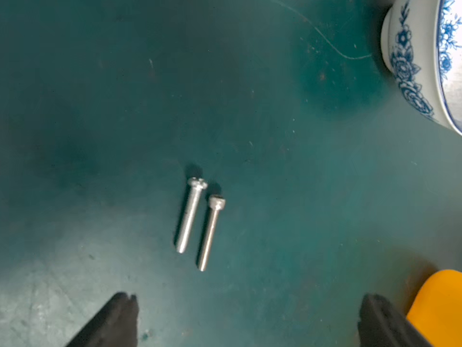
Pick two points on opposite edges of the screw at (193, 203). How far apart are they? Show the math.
True size ≈ 3.2 cm
Endpoints: (186, 249), (198, 178)
Size in the image = √((198 − 186)² + (249 − 178)²) = 72 px
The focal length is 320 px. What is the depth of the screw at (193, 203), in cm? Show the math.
Depth = focal length × true size ÷ size in the image = 320 × 3.2 ÷ 72 = 14.2 cm
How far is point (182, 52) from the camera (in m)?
0.14
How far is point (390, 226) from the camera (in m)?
0.24
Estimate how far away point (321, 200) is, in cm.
19.7
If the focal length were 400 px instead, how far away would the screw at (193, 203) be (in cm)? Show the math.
Depth = focal length × true size ÷ size in the image = 400 × 3.2 ÷ 72 = 17.8 cm
